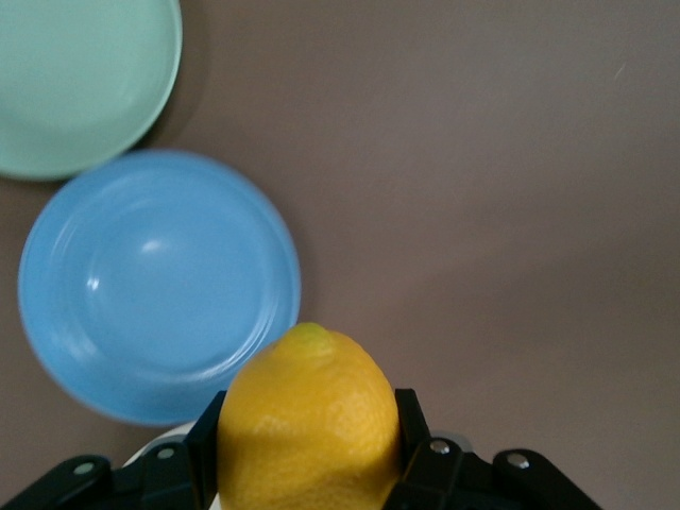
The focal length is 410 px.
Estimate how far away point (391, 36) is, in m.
0.316
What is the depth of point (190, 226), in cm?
30.5
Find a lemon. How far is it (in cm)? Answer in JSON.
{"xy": [308, 430], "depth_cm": 11.1}
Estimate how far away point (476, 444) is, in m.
0.345
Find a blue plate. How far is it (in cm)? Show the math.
Pixel: (159, 271)
Edges: (52, 376), (252, 184)
Span in the image = sqrt((252 - 52)^2 + (376 - 184)^2) = 277 px
Actual span: about 19.8 cm
Depth = focal length * actual span / span in the image = 410 * 19.8 / 277 = 29.3 cm
